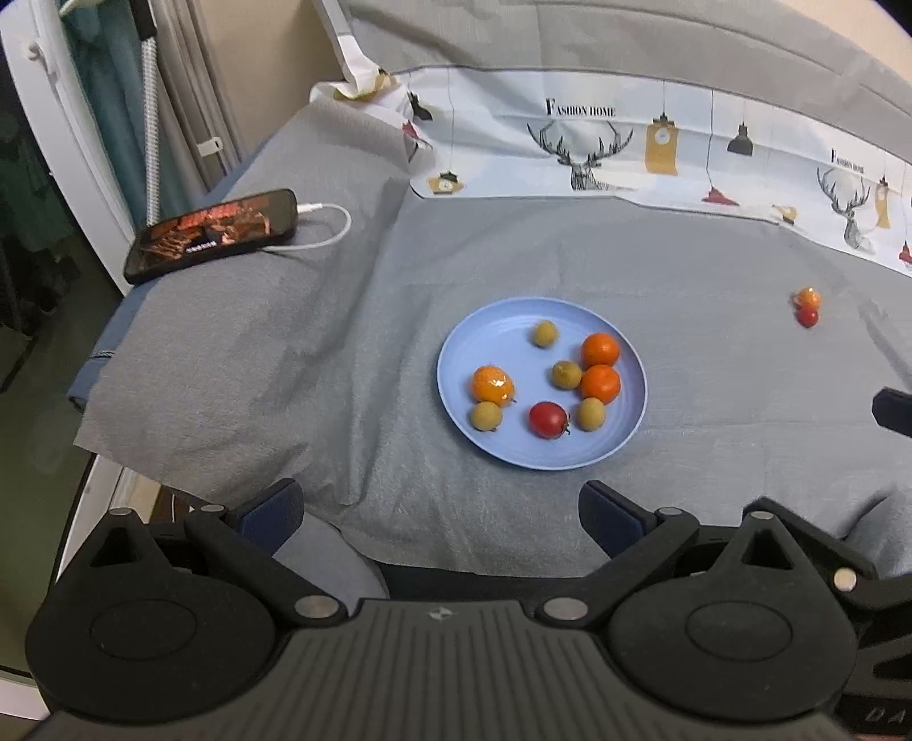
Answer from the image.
Suppose the right side of the image were blacked out. Would the phone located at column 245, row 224 be hidden? No
If a visual-servo error is the phone's pixel position minus the small red tomato located at column 549, row 420's, does the x part of that error point left or right? Left
